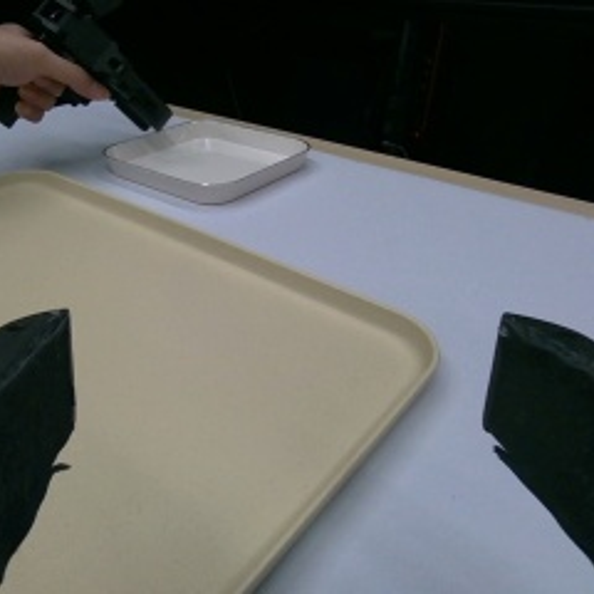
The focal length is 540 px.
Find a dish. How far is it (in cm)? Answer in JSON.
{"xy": [206, 159], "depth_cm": 52.7}
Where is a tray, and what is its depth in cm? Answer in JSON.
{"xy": [11, 271], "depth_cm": 34.2}
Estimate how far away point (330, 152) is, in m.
0.569
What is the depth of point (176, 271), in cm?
33.8
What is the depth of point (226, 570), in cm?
18.1
